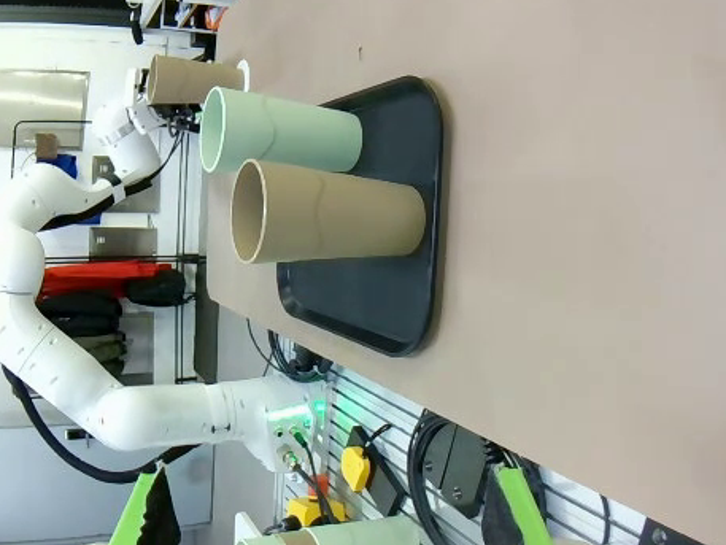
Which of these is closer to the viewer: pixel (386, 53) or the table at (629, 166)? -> The table at (629, 166).
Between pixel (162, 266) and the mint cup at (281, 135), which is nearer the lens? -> The mint cup at (281, 135).
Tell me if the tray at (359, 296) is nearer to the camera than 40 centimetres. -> No.
